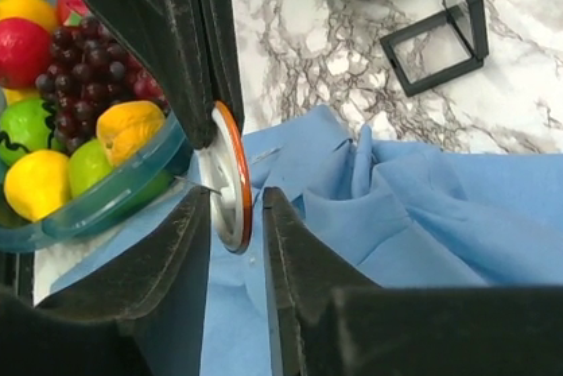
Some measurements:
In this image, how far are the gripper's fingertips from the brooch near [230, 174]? 0.6 inches
